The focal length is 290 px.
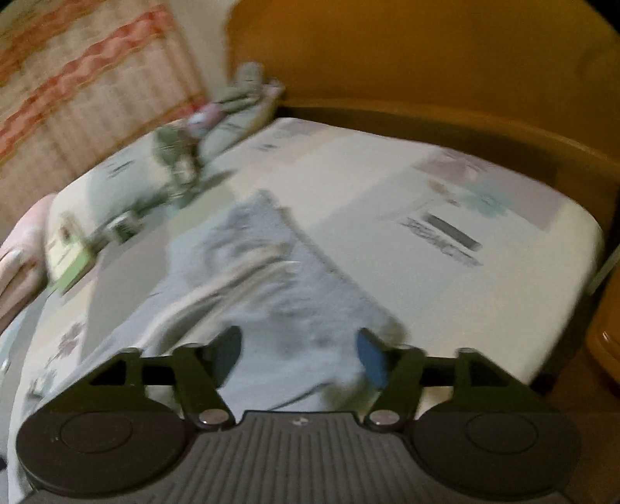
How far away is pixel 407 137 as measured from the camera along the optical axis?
46.5cm

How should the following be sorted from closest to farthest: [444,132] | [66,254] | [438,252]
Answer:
1. [438,252]
2. [444,132]
3. [66,254]

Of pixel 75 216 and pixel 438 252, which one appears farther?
pixel 75 216

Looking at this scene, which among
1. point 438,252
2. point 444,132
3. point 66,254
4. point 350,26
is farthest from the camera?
point 66,254

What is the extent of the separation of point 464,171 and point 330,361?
307 millimetres

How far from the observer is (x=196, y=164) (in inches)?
35.20

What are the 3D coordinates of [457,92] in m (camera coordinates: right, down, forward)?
(0.226, -0.255, 0.318)

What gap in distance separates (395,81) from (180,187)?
1.766 ft

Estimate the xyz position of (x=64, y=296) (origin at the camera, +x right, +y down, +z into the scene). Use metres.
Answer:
(-0.703, 0.089, 0.636)

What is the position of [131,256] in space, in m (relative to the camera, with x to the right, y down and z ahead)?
(-0.393, -0.024, 0.581)

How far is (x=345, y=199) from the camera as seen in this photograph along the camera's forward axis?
1.276 feet

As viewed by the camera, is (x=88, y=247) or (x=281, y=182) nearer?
(x=281, y=182)

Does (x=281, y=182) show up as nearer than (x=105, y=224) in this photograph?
Yes

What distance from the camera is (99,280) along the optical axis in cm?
58.0

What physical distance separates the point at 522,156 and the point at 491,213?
11.6 cm

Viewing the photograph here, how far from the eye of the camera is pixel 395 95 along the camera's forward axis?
442 millimetres

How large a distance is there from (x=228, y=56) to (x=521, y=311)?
1.75 m

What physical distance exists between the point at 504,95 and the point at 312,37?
523mm

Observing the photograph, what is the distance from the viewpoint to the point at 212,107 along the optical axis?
940 millimetres

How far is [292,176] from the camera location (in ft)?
1.70

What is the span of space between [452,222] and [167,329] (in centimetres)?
31.8

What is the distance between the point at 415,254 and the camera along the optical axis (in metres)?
0.27

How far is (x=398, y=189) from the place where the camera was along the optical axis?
0.36 m
